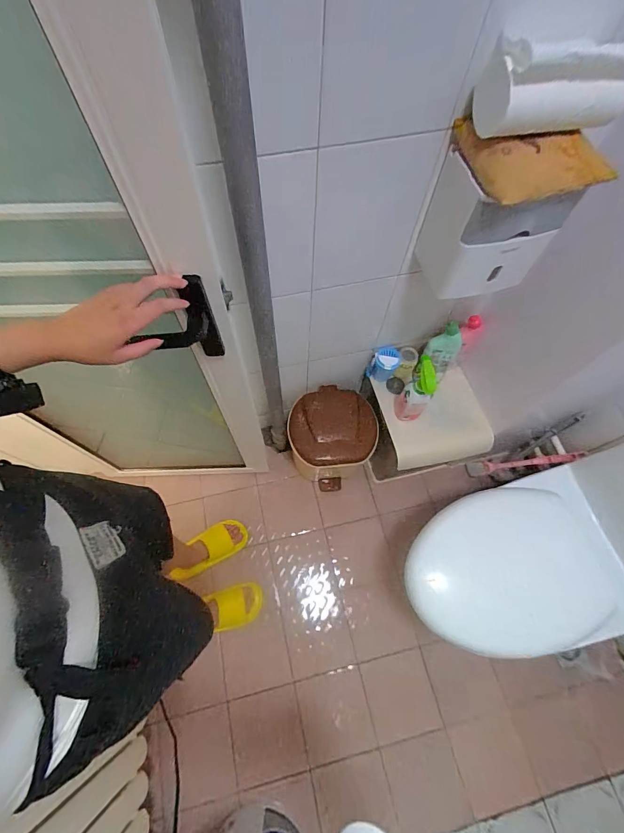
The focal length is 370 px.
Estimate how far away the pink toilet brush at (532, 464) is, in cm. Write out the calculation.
Opposite edges: (466, 468), (582, 457)
True size across the line of sight ≈ 39.2 cm
Apparent size = √((582 - 466)² + (468 - 457)²) = 117 px
Depth = focal length × true size / apparent size = 370 × 39.2 / 117 = 124.0 cm
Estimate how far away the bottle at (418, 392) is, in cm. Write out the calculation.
Opposite edges: (433, 364), (399, 420)
True size across the line of sight ≈ 18.2 cm
Apparent size = √((433 - 399)² + (420 - 364)²) = 66 px
Depth = focal length × true size / apparent size = 370 × 18.2 / 66 = 102.0 cm
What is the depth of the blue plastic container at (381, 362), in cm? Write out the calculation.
Opposite edges: (392, 346), (376, 380)
True size across the line of sight ≈ 11.6 cm
Apparent size = √((392 - 376)² + (380 - 346)²) = 38 px
Depth = focal length × true size / apparent size = 370 × 11.6 / 38 = 112.9 cm
